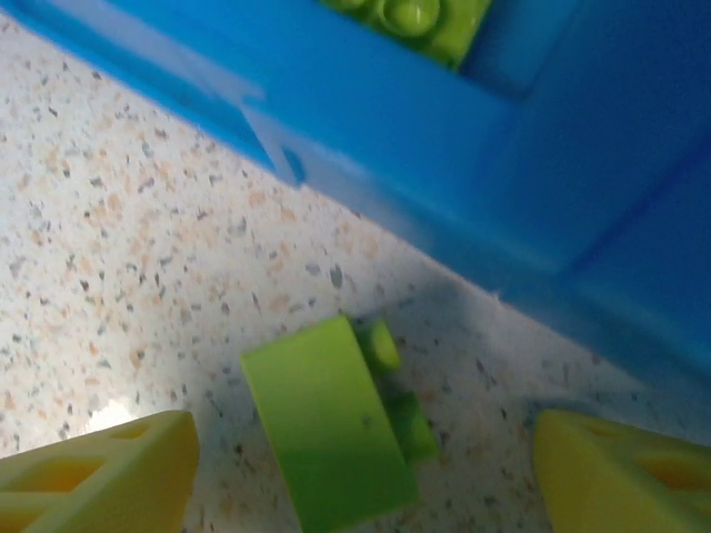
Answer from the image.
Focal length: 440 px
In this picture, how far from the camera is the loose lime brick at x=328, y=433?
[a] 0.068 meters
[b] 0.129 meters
[a]

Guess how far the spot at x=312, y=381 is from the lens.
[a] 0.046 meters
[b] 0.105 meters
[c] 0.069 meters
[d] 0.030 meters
[c]

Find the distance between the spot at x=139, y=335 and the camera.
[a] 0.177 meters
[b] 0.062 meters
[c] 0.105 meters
[c]

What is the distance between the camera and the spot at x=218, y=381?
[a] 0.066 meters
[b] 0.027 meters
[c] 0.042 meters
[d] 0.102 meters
[d]

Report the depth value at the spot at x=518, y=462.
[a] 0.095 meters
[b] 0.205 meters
[a]

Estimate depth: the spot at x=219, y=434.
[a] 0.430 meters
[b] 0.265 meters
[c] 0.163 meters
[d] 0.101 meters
[d]

